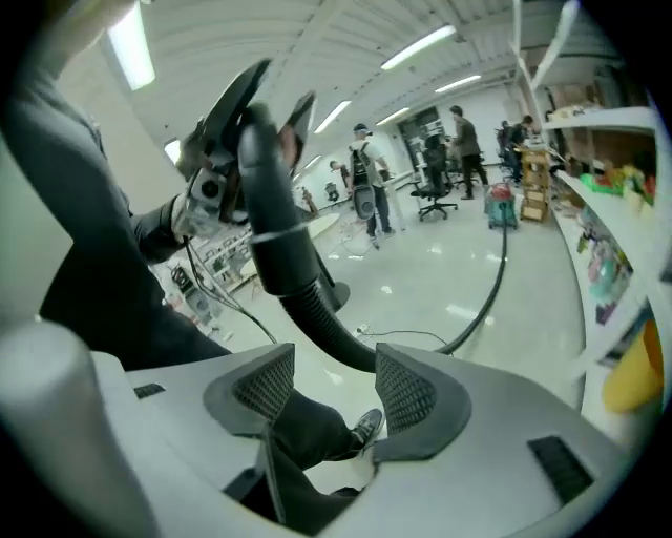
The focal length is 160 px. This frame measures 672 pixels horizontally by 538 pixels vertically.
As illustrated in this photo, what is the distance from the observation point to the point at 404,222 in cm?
264.1

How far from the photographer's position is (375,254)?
214.3 centimetres

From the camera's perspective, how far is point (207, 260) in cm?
321.7

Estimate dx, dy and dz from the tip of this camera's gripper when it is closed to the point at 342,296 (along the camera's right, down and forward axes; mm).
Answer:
(113, 294, 1577)

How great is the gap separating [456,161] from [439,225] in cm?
223.4

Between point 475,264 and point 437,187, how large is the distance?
135.1cm

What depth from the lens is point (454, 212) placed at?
2146 mm

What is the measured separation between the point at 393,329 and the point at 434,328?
0.293m

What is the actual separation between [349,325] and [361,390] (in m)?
0.563

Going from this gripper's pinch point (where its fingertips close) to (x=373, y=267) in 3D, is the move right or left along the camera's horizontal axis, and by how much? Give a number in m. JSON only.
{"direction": "right", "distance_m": 0.502}

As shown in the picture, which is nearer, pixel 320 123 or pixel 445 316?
pixel 445 316

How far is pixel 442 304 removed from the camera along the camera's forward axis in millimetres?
1053

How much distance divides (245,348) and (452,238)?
279.3 cm

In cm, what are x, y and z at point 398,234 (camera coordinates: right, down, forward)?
(102.1, -46.5, 234.6)

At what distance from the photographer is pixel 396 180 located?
2.193m

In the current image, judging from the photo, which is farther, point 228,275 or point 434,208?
point 228,275

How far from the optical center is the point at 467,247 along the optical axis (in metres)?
1.396

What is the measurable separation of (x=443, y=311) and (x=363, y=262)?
124.3 centimetres

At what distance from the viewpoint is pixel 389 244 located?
7.320 feet

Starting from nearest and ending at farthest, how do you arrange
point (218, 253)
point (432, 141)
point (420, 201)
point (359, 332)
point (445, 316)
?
point (445, 316)
point (359, 332)
point (432, 141)
point (420, 201)
point (218, 253)

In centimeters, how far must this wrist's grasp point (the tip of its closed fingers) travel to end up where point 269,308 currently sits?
229.7

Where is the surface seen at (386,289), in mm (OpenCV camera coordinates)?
(523, 241, 1484)

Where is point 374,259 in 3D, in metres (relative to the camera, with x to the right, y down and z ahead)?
(0.550, -0.076, 2.070)

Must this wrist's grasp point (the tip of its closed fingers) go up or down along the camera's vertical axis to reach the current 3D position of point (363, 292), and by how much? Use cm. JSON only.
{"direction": "down", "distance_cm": 23.4}

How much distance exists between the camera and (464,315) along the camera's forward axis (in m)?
0.882

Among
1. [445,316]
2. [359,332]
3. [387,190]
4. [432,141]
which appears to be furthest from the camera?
[387,190]

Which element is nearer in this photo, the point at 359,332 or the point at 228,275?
the point at 359,332
